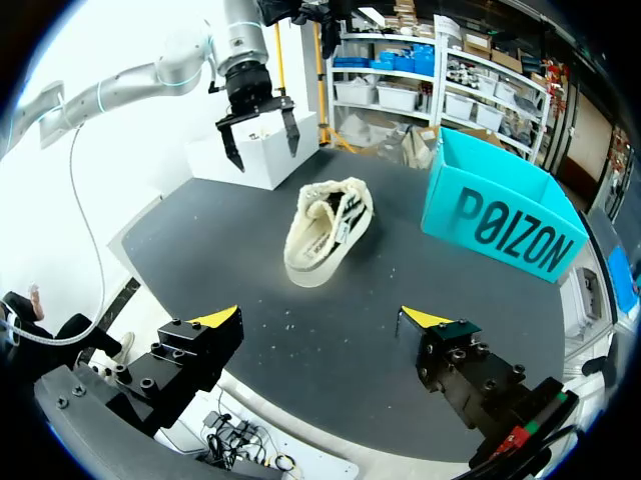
Query: If you listed the objects in the order a Hebrew reader scans a line, which comes first, the teal shoebox or the shoe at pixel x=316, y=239? Return JSON.
Result: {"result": "the teal shoebox"}
Query: Would swinging the camera right bring the teal shoebox closer to the middle of the image? Return JSON.
Result: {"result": "yes"}
